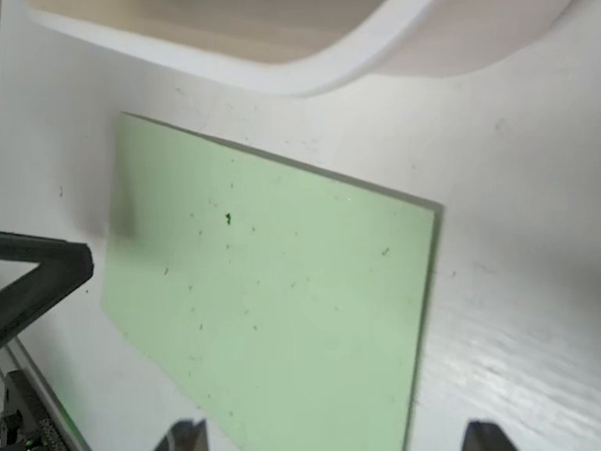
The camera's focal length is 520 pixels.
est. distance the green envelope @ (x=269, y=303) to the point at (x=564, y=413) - 11.1 centimetres
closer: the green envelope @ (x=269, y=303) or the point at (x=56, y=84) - The green envelope @ (x=269, y=303)
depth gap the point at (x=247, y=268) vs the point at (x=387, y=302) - 5.4 centimetres
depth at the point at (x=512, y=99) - 13.0 centimetres
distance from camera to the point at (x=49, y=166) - 39.8 centimetres
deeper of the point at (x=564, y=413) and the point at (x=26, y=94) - The point at (x=26, y=94)
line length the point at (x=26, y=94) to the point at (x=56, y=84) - 7.6 centimetres
